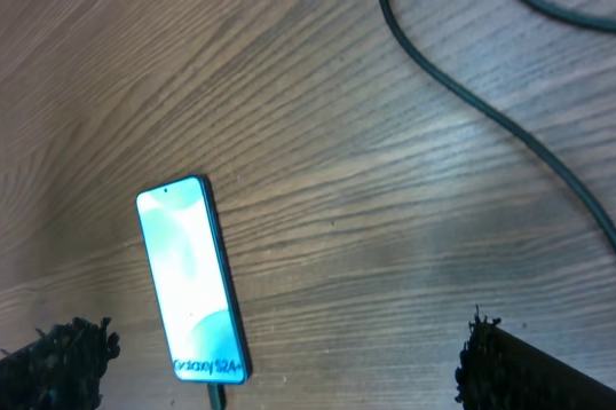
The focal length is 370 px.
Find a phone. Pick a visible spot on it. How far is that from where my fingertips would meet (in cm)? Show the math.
Where the fingertips would meet: at (287, 341), depth ≈ 9.5 cm
Phone: at (179, 217), depth ≈ 28.4 cm
Ahead = object depth - fingertip depth = 28.4 - 9.5 = 18.9 cm
Right of the fingertips ≈ -8.3 cm
Down from the fingertips ≈ -2.5 cm
Total distance = sqrt(ahead^2 + right^2 + down^2) = sqrt(18.9^2 + (-8.3)^2 + (-2.5)^2) = 20.8 cm
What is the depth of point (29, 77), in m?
0.372
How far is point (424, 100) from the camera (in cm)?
20.5
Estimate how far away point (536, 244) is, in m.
0.187
